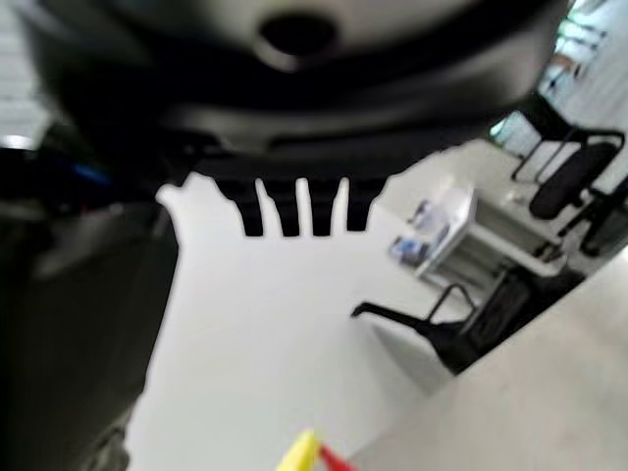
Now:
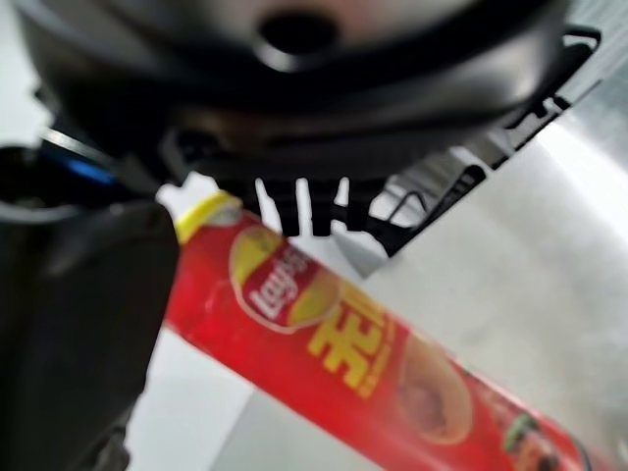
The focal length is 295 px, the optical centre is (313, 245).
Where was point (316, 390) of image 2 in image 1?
out of view
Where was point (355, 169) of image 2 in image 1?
on the gripper
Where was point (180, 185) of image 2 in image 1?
on the gripper
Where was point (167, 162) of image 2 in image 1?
on the gripper
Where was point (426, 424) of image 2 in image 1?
out of view
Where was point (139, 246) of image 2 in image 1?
on the gripper
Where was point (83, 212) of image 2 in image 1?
on the gripper
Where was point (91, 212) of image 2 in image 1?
on the gripper
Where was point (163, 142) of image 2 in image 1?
on the gripper
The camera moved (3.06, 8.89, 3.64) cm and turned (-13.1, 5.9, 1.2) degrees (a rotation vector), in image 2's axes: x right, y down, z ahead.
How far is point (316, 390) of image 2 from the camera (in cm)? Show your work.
Same point in image 1: out of view, so can't triangulate
Estimated depth ≈ 12.7 cm
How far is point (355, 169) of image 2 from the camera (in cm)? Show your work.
Same point in image 1: it moves with the camera, so can't triangulate
Estimated depth ≈ 7.5 cm
